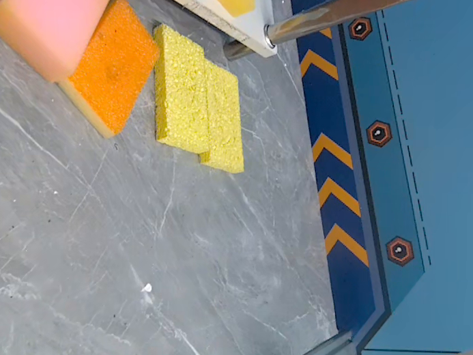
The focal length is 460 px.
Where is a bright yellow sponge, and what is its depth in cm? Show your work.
Pixel: (223, 155)
Endpoints: (222, 68), (222, 169)
Apparent size = 169 − 68 = 101 px
Real size ≈ 12.3 cm
Depth = focal length × real size ÷ apparent size = 460 × 12.3 ÷ 101 = 56.0 cm
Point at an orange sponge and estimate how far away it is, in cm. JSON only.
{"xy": [104, 87], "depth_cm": 39.8}
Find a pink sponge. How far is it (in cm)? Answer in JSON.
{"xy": [50, 1], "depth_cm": 35.2}
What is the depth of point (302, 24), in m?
0.577
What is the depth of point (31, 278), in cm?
33.0
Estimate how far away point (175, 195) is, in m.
0.484
